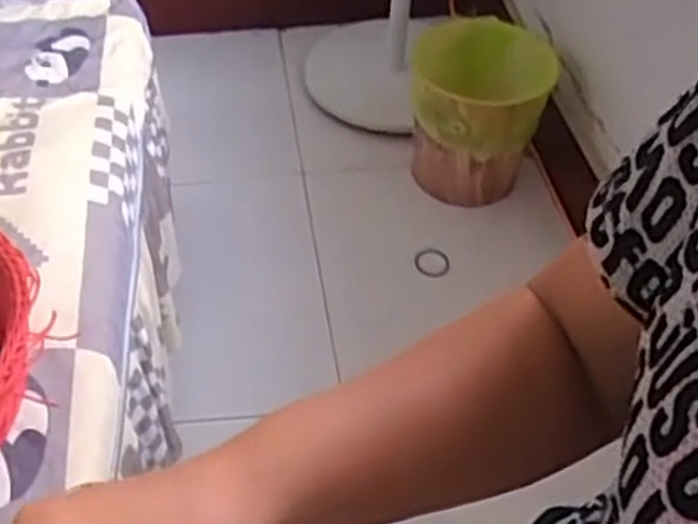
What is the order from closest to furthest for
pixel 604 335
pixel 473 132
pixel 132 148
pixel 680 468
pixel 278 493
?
pixel 680 468, pixel 278 493, pixel 604 335, pixel 132 148, pixel 473 132

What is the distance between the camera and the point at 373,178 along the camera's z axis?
1.518 metres

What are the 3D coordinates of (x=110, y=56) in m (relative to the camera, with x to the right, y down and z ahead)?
(-0.301, -0.259, 1.013)

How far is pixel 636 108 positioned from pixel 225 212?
0.734 metres

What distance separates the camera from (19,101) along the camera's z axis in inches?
37.83

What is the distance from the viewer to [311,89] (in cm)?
168.3

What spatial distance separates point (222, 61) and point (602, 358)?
1405mm

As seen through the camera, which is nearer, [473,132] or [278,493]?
[278,493]

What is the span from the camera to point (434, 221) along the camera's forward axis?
1446 mm

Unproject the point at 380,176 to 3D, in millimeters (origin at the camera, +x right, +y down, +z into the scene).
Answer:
(56, -155, 1521)

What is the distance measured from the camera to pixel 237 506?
1.050ft

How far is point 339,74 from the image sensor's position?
1.709 meters

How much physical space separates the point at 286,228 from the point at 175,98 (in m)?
0.349

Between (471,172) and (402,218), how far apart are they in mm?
136

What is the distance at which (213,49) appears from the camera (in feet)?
5.655

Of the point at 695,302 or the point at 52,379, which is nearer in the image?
the point at 695,302

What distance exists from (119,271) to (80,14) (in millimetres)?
441

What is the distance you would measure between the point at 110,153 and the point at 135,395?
0.271m

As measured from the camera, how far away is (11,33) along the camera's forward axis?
1072mm

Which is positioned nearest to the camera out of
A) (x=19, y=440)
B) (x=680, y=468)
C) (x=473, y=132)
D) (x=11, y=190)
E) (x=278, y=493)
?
(x=680, y=468)

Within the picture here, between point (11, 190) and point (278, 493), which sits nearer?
point (278, 493)

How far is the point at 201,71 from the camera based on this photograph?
167.2 cm

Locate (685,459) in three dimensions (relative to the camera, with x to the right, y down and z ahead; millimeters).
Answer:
(98, 58, 270)
